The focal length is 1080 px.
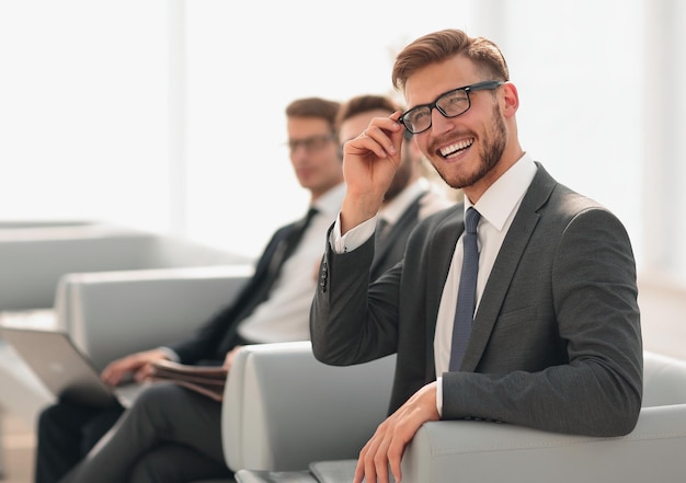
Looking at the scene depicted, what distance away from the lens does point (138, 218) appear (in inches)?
360

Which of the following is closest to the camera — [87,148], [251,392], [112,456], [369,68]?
[251,392]

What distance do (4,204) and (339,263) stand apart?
7.11 m

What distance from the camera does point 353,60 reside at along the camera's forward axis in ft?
23.0

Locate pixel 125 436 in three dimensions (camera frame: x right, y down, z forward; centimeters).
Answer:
(-59, 53, 294)

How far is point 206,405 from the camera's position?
115 inches

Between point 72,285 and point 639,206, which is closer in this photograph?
point 72,285

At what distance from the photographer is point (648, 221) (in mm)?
4656

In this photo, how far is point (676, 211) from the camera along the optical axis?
4.61 metres

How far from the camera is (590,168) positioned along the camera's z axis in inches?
201

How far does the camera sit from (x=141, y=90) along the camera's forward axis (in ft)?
29.6

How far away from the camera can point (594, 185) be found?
5.08 m

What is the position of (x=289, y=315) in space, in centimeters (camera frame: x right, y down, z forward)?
(-18, 25, 358)

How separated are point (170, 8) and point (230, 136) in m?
1.29

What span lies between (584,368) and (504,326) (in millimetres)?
240

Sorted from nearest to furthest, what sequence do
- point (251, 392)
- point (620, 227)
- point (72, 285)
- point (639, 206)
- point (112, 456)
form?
1. point (620, 227)
2. point (251, 392)
3. point (112, 456)
4. point (72, 285)
5. point (639, 206)

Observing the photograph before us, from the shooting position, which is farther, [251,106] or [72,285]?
[251,106]

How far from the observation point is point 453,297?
2170 mm

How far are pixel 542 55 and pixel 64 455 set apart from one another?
118 inches

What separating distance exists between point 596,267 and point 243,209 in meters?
6.49

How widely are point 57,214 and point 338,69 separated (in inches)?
119

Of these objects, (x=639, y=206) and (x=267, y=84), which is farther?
(x=267, y=84)

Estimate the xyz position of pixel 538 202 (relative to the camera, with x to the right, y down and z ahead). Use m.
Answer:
(0.36, -0.07, 2.00)
